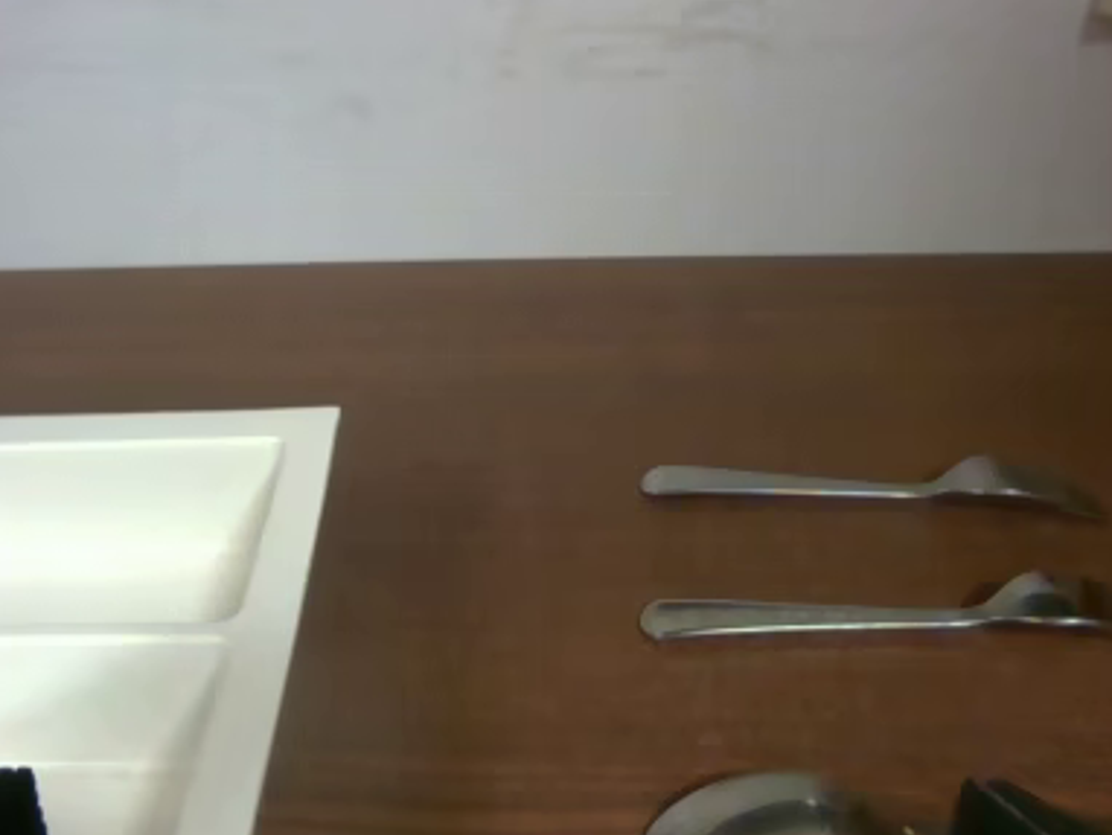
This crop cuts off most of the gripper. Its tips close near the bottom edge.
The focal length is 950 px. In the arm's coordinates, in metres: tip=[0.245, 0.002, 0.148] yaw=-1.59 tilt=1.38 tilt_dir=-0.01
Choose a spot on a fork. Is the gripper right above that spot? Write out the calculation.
Fork: pixel (1040, 603)
Spot straight below the gripper: below the image
Offset right in the image ≈ 0.194 m
Offset up in the image ≈ 0.194 m
Image right, in the arm's axes = (cos(yaw), sin(yaw)) = (cos(-1.59), sin(-1.59)) = (-0.019, -1.000)
Image up, in the arm's axes = (-sin(yaw), cos(yaw)) = (1.000, -0.019)
Move = offset right * image right + offset up * image up = 0.194 * (-0.019, -1.000) + 0.194 * (1.000, -0.019) = (0.190, -0.198) m
Target = tip + move = (0.245, 0.002) + (0.190, -0.198) = (0.435, -0.196) m
Length of the move = sqrt(0.190^2 + (-0.198)^2) = 0.274 m
Lined up (within 0.02 m)? 0.274 >= 0.02, so no
